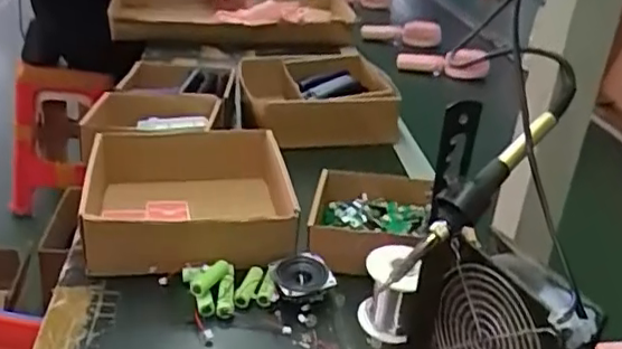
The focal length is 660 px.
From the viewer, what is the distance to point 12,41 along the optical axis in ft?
6.339

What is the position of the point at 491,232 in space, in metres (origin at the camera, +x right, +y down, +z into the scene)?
(0.144, 0.046, 0.523)

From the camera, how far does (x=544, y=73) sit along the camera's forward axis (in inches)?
20.25

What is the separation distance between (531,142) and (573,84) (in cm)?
5.5

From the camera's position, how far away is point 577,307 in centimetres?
42.2

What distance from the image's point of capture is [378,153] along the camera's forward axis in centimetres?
97.7

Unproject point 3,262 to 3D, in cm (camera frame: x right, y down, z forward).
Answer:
(-61.1, 17.5, 130.9)

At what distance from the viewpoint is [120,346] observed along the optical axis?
1.808ft

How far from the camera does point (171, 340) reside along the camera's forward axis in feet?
1.863

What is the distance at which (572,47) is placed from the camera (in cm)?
47.2

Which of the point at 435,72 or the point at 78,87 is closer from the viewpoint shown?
the point at 435,72

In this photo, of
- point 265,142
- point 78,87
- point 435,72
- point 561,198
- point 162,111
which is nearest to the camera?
point 561,198

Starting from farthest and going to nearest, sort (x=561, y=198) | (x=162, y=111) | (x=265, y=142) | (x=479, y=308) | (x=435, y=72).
(x=435, y=72) > (x=162, y=111) > (x=265, y=142) > (x=561, y=198) > (x=479, y=308)

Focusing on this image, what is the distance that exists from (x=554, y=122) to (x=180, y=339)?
35.4cm

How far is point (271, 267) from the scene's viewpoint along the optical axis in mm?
633

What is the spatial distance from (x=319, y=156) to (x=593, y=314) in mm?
550

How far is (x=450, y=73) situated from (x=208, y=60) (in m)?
0.495

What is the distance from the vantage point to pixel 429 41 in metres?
1.481

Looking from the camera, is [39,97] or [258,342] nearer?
[258,342]

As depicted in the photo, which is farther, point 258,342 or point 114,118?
point 114,118

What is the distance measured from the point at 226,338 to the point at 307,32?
3.246 feet

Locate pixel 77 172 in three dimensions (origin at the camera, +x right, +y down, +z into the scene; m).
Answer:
(-0.656, -0.005, 1.851)

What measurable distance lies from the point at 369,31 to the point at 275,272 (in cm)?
102.3
